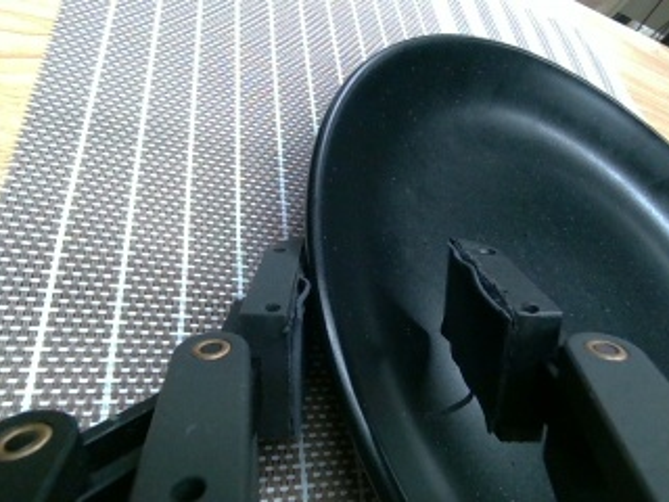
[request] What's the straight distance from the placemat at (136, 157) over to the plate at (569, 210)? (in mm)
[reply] 156
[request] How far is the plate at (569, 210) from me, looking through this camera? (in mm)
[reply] 178
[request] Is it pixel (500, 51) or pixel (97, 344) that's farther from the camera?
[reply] pixel (500, 51)
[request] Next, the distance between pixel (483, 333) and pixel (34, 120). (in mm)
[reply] 113
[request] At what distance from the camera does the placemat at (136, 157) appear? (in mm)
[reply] 115
